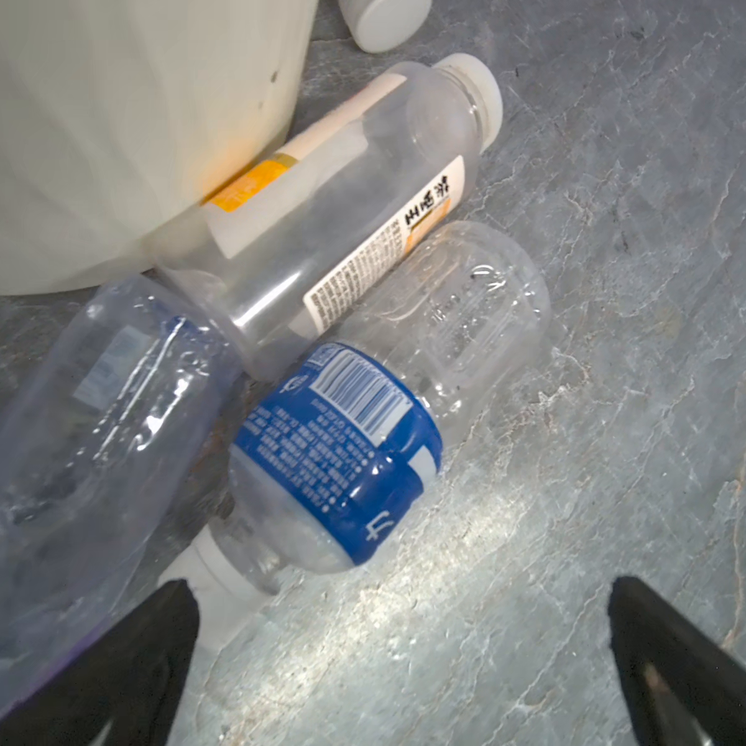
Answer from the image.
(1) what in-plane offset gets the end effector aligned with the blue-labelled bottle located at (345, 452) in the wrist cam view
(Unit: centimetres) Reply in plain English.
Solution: 1.3 cm to the left and 1.1 cm up to line up with the blue-labelled bottle located at (345, 452).
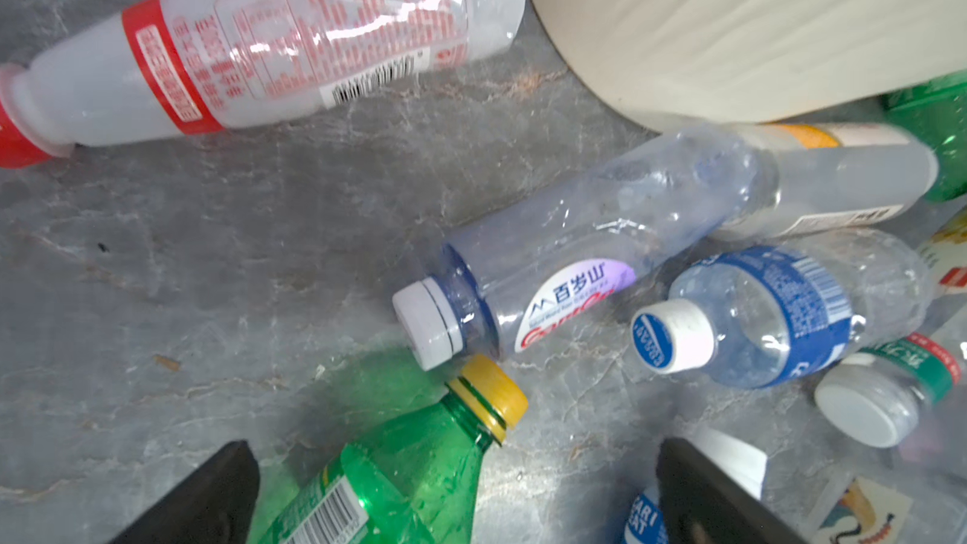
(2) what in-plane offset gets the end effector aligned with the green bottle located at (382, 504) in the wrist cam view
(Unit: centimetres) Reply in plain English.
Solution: 2.1 cm to the left and 5.0 cm down to line up with the green bottle located at (382, 504).
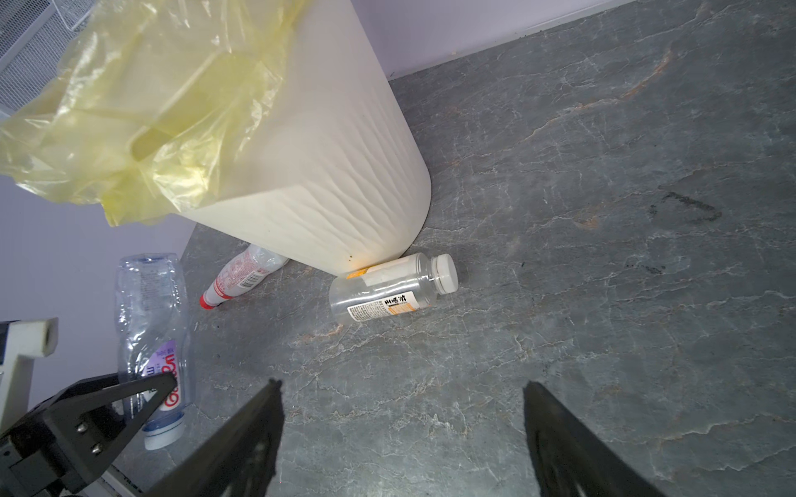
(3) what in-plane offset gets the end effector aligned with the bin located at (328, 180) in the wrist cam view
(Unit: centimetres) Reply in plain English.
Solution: 5.7 cm to the left and 2.5 cm up to line up with the bin.
